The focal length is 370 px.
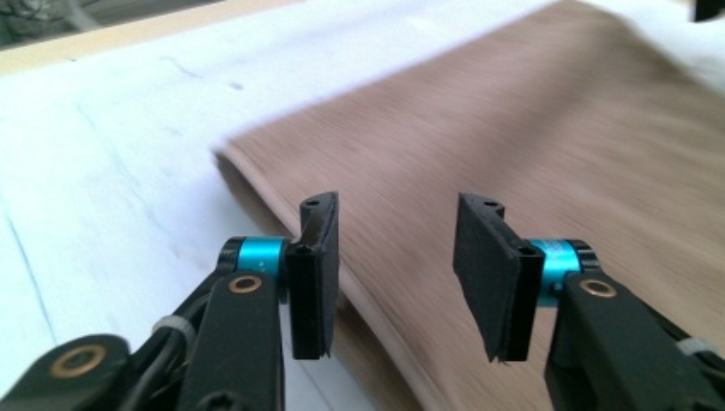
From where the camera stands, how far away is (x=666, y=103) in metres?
0.302

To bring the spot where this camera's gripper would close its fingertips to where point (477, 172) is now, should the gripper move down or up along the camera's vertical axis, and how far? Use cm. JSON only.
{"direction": "up", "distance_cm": 2.8}

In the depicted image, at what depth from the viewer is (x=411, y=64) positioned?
0.302 metres

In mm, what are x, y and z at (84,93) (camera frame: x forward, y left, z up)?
(244, 184, 74)

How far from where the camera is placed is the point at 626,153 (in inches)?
10.08

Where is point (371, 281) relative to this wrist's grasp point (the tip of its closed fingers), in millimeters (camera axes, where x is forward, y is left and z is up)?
(52, 5, -26)

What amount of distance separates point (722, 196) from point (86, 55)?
44.8 cm

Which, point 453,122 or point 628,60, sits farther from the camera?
point 628,60

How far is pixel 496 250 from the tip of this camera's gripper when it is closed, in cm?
3.8

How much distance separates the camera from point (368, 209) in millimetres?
189

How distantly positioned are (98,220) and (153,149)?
0.053 m

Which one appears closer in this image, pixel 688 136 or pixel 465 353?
pixel 465 353

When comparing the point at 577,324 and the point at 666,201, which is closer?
the point at 577,324

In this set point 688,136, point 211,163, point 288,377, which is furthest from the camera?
point 688,136

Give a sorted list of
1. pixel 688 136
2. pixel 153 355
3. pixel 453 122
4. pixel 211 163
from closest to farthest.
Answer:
pixel 153 355
pixel 211 163
pixel 453 122
pixel 688 136

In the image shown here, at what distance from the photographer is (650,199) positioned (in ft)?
0.751

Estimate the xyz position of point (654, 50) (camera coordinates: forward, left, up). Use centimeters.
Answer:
(35.6, -28.2, 15.0)

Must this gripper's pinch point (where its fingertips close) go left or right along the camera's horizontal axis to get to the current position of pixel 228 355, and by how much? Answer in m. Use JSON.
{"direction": "left", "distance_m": 0.029}

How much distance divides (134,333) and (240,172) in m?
0.087

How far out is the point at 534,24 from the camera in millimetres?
345

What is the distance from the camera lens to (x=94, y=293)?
0.526 feet

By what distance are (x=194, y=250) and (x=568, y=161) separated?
0.232m

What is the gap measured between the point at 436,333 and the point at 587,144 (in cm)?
18.7

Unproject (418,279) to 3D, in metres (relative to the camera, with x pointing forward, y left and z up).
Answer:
(0.171, -0.025, -0.034)

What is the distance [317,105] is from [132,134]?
113 millimetres

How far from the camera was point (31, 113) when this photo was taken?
0.746 ft

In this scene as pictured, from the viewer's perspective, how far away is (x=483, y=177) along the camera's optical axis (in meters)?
0.221
